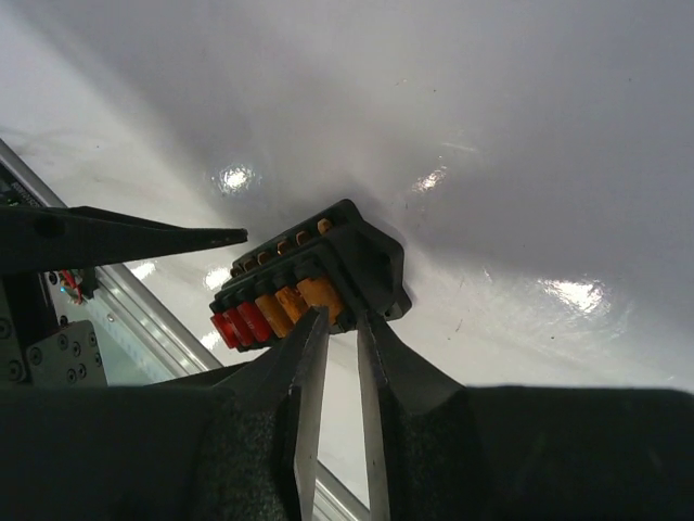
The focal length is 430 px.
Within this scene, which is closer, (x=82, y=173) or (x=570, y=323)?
(x=570, y=323)

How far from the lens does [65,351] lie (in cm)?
17.7

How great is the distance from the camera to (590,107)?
0.106 m

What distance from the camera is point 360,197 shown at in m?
0.166

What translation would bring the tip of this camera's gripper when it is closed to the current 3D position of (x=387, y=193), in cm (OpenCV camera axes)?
(2.0, -4.4, 0.9)

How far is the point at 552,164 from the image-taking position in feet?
0.386

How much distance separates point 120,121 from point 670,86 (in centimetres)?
26.4

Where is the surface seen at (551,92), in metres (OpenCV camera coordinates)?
(0.052, -0.044, 0.109)

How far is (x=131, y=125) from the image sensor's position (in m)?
0.245

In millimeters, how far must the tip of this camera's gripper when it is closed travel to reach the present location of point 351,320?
14

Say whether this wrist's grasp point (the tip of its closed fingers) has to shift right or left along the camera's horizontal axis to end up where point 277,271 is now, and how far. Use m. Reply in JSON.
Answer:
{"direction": "left", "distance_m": 0.024}

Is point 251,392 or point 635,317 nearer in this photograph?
point 251,392

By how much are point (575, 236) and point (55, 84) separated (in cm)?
32.2

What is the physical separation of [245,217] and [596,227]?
6.29 inches

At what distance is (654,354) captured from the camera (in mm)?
125

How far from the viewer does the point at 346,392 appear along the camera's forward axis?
24.1 cm

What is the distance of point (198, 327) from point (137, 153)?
0.443ft

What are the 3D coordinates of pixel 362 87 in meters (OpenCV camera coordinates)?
(0.004, -0.059, 0.142)

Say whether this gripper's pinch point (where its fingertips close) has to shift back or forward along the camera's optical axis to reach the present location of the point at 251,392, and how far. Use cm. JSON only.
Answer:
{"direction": "back", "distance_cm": 7.5}

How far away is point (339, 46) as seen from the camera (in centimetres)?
14.0

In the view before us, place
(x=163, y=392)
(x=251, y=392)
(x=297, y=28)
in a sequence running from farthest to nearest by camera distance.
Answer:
(x=297, y=28), (x=251, y=392), (x=163, y=392)

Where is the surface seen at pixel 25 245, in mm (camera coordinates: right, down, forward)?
(-100, -5, 130)

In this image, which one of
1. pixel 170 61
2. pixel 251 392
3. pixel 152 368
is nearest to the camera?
pixel 251 392

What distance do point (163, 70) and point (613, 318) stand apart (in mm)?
215

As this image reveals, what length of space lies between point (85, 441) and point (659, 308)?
0.138 m

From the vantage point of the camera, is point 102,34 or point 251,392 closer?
point 251,392

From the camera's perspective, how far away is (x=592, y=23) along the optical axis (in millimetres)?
98
